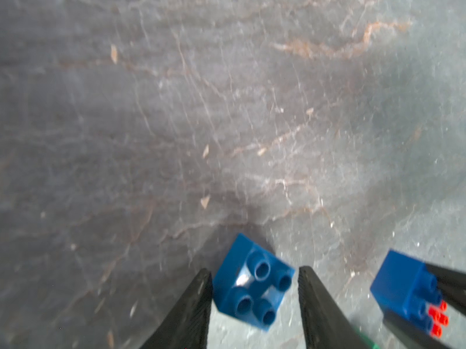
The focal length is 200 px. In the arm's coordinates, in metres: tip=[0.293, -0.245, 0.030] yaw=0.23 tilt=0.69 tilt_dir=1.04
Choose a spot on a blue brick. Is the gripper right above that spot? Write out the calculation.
Blue brick: at (252, 280)
Where the gripper would land: (252, 278)
Gap right in the picture ~ 0.001 m
Gap up in the picture ~ -0.002 m
Picture right, in the arm's axes = (cos(yaw), sin(yaw)) = (cos(0.23), sin(0.23)) = (0.974, 0.228)
Picture up, in the arm's axes = (-sin(yaw), cos(yaw)) = (-0.228, 0.974)
Move = gap right * picture right + gap up * picture up = 0.001 * (0.974, 0.228) + (-0.002) * (-0.228, 0.974) = (0.001, -0.002) m
New position = tip + move = (0.293, -0.245) + (0.001, -0.002) = (0.294, -0.247) m
Length of the move = sqrt(0.001**2 + (-0.002)**2) = 0.002 m
Lined up (within 0.02 m)? 0.002 < 0.02, so yes
